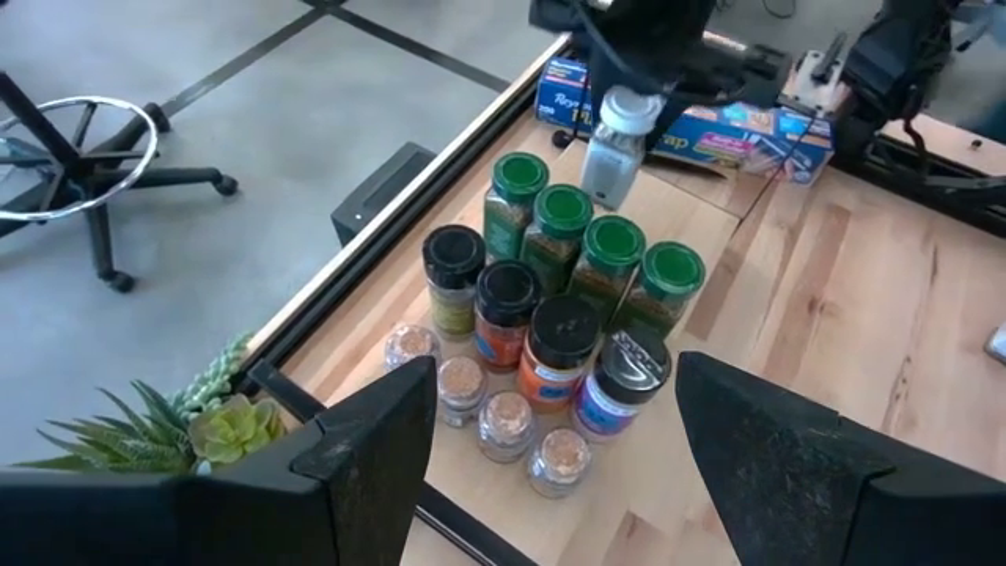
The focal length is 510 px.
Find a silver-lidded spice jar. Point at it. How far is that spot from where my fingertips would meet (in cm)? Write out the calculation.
Where the fingertips would meet: pixel (553, 376), depth ≈ 11.0 cm
Silver-lidded spice jar: pixel (505, 415), depth ≈ 34.1 cm
Ahead = object depth - fingertip depth = 34.1 - 11.0 = 23.1 cm
Right of the fingertips ≈ -1.1 cm
Down from the fingertips ≈ 6.7 cm
Straight-line distance = √(ahead² + right² + down²) = √(23.1² + (-1.1)² + 6.7²) = 24.1 cm
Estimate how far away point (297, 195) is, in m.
1.580
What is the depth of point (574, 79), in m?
0.606
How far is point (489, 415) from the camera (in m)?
0.342
